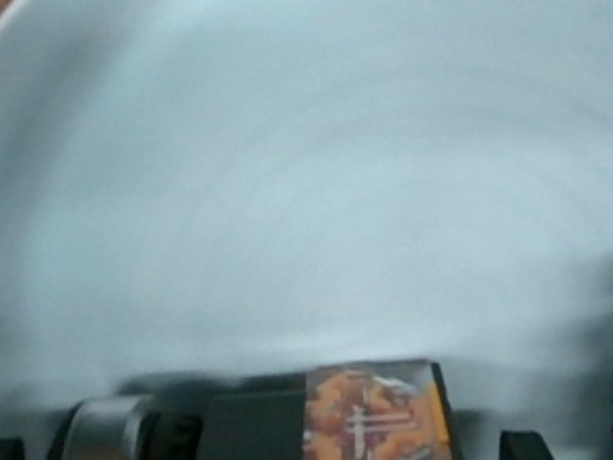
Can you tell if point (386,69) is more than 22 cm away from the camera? no
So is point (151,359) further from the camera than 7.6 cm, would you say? yes
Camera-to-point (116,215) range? Point (116,215) sits about 14 cm away.
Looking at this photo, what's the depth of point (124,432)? That's 13 cm.
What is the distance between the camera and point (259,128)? About 14 cm.
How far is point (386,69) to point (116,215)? I get 5 cm.
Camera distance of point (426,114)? It's 14 cm away.
